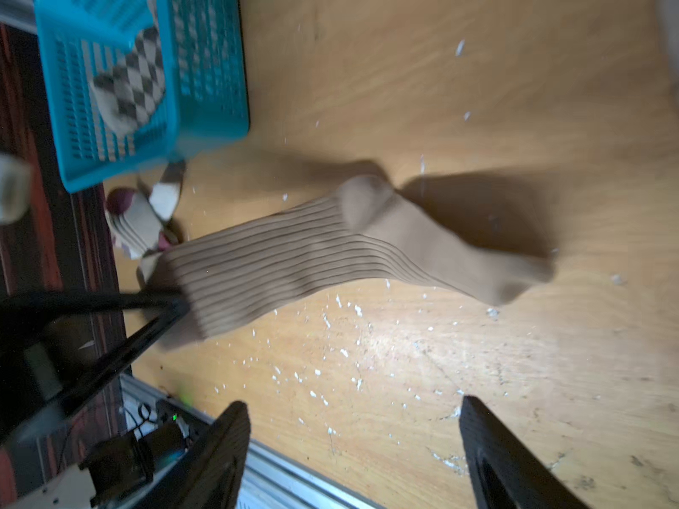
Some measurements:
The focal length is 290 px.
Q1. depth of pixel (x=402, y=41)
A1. 0.226 meters.

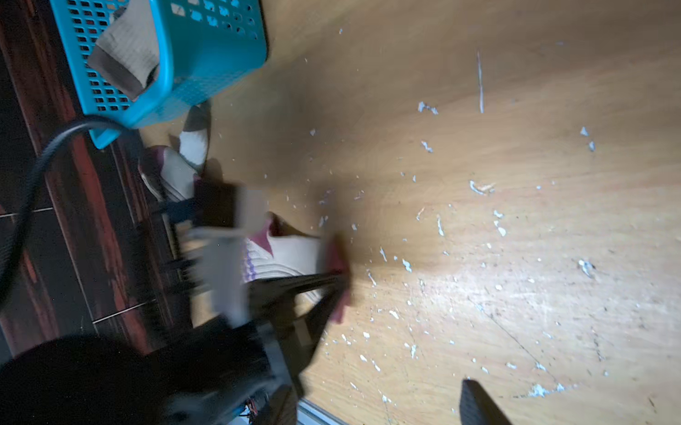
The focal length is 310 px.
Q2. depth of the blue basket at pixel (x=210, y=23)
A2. 0.259 meters.

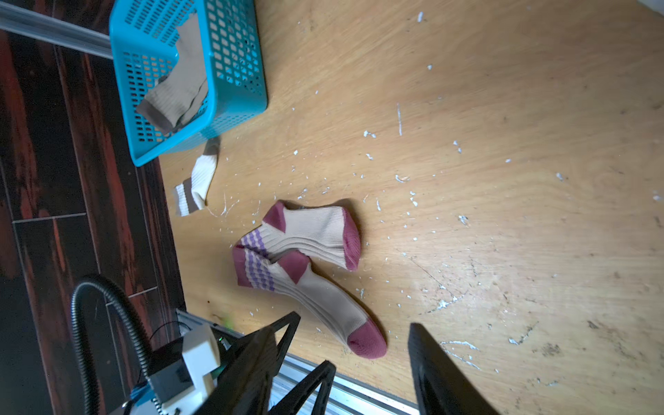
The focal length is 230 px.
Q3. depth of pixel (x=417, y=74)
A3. 0.229 meters.

